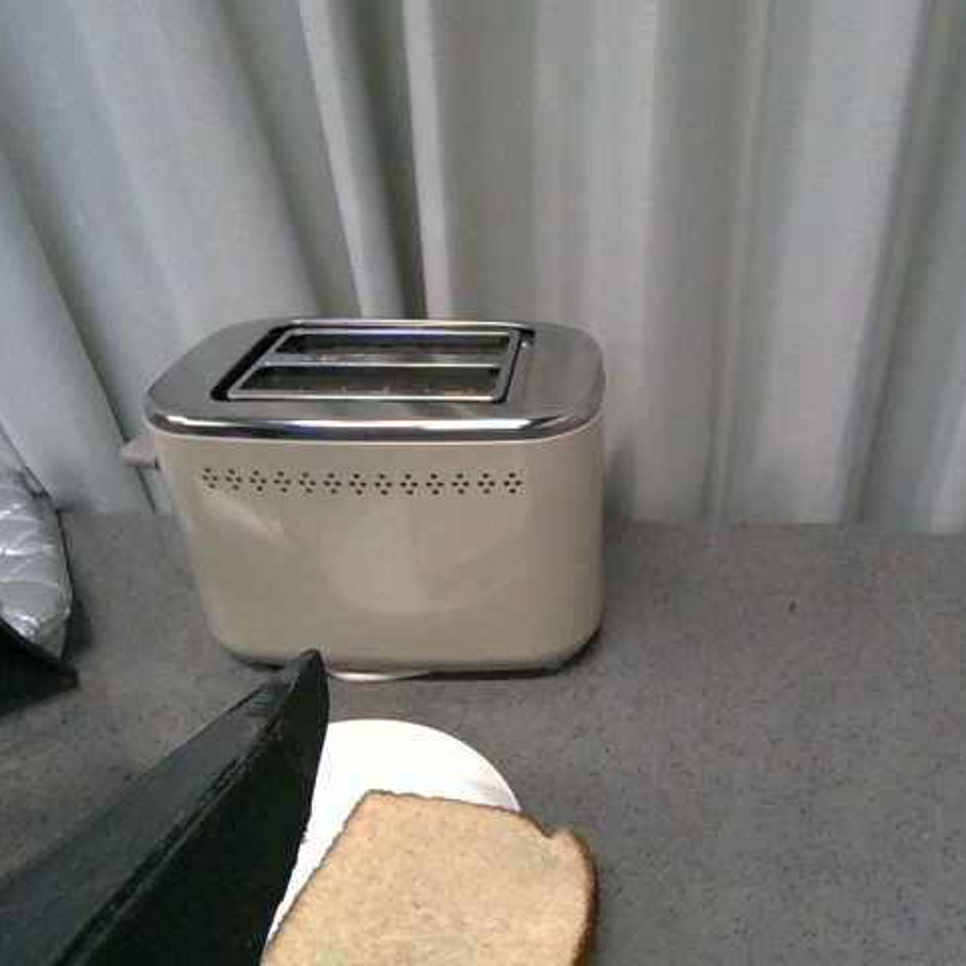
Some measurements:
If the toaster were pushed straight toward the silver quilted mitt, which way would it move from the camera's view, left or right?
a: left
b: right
a

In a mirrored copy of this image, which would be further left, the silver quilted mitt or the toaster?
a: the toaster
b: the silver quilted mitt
a

